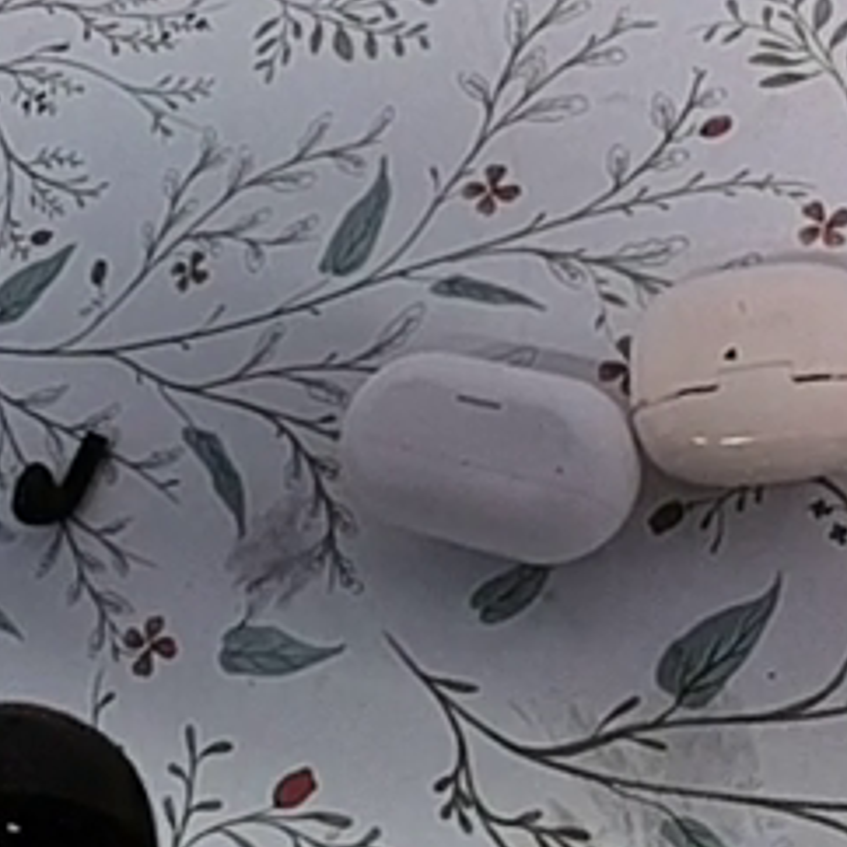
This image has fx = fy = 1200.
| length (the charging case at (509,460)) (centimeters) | 6.5 |
